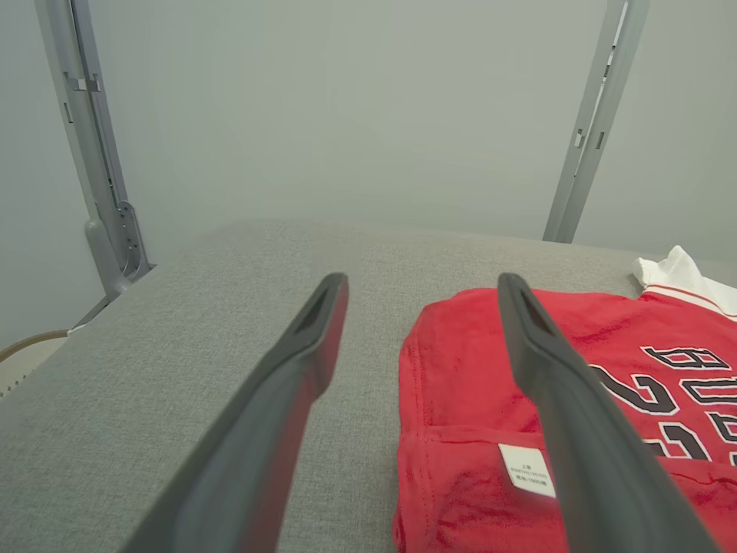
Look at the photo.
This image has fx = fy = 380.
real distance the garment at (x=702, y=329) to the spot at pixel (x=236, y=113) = 83.6 centimeters
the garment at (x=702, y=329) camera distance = 31.8 centimeters
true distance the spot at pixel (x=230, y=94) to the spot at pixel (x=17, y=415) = 67.4 centimeters
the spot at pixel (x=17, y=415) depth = 26.9 centimeters
